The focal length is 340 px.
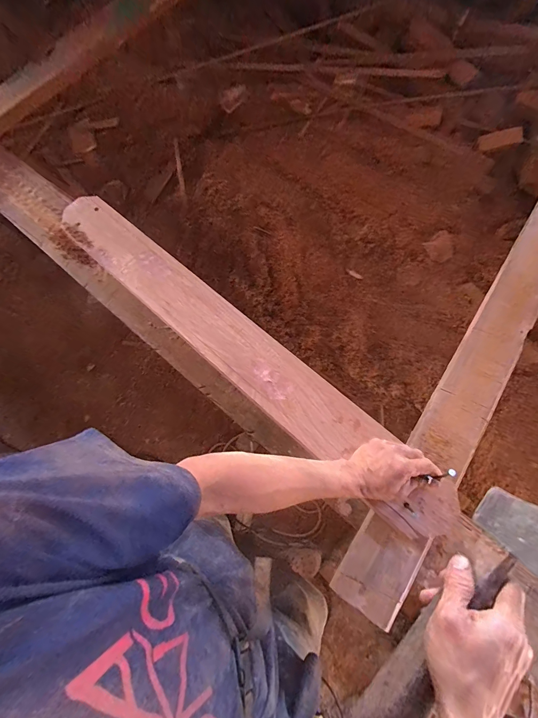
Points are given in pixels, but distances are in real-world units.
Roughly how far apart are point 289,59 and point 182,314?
1087mm

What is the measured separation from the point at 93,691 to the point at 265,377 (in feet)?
1.427

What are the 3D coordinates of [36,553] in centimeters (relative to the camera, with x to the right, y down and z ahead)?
(-13.8, 11.5, 19.9)

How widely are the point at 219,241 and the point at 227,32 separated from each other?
94.4cm

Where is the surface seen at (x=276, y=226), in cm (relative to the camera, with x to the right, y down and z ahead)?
(2.4, -41.2, 105.1)

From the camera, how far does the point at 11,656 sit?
170mm

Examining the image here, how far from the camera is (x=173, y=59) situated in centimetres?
126.2

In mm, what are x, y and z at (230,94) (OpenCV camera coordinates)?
(-133, -907, 1156)

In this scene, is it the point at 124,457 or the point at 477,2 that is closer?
the point at 124,457

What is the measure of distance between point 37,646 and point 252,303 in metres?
0.928

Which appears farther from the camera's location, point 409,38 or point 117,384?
point 117,384

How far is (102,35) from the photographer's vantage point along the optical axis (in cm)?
106.9

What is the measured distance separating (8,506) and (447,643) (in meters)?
0.357

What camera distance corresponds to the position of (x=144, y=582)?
0.278 m

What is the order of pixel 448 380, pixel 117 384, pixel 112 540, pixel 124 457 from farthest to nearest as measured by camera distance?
pixel 117 384, pixel 448 380, pixel 124 457, pixel 112 540

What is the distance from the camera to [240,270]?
105.9cm

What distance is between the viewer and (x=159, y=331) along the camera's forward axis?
2.293 feet

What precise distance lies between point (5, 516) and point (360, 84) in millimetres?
1416

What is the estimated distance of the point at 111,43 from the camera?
1.098 metres

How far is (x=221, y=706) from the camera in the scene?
305mm

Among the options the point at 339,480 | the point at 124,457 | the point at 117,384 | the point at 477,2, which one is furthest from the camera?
the point at 117,384

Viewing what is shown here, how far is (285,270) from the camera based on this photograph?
100.5 cm
